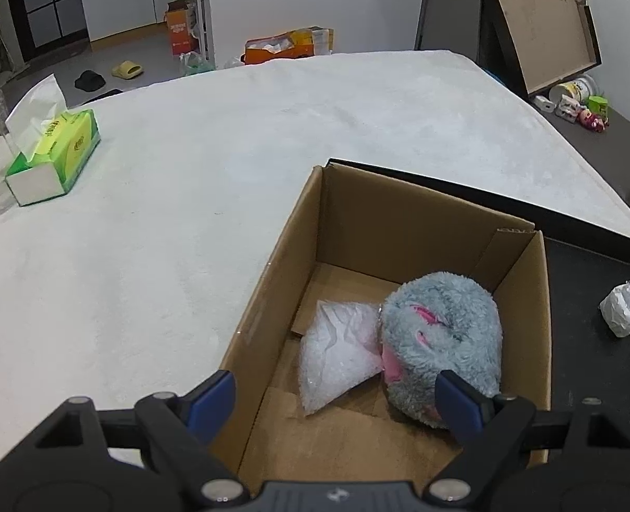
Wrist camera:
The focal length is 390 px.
Point <206, 458> lies at roughly 0.067 metres from the camera.
Point <321, 31> lies at roughly 1.348 metres from the camera.
Point <126, 130> lies at roughly 0.501 metres from the camera.
Point <89, 307> lies at roughly 0.299 metres from the camera.
Point <415, 312> lies at roughly 0.219 metres from the camera.
Point <625, 275> lies at roughly 0.316 metres from the camera.
From the viewpoint of this photo, point <158, 87> is 0.582 metres away.
